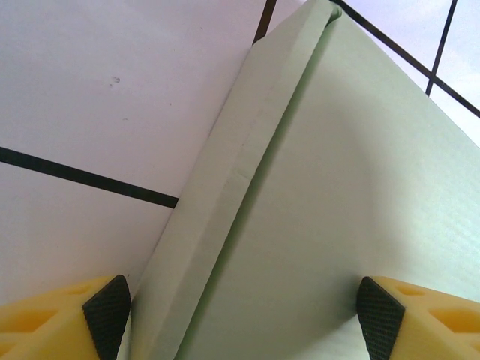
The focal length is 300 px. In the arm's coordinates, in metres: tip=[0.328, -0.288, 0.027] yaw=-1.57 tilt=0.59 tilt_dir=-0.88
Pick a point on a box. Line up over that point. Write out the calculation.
Box: at (330, 188)
Going straight down, the gripper lands at: (243, 289)
Gap right in the image ≈ 0.016 m
Gap up in the image ≈ 0.034 m
Image right, in the arm's axes = (cos(yaw), sin(yaw)) = (cos(-1.57), sin(-1.57)) = (0.001, -1.000)
Image up, in the arm's axes = (-sin(yaw), cos(yaw)) = (1.000, 0.001)
Move = gap right · image right + gap up · image up = 0.016 · (0.001, -1.000) + 0.034 · (1.000, 0.001) = (0.034, -0.016) m
New position = tip + move = (0.328, -0.288) + (0.034, -0.016) = (0.362, -0.304) m
Length of the move = √(0.034² + (-0.016)²) = 0.038 m
Lined up before moving (within 0.02 m)? 0.038 ≥ 0.02, so no
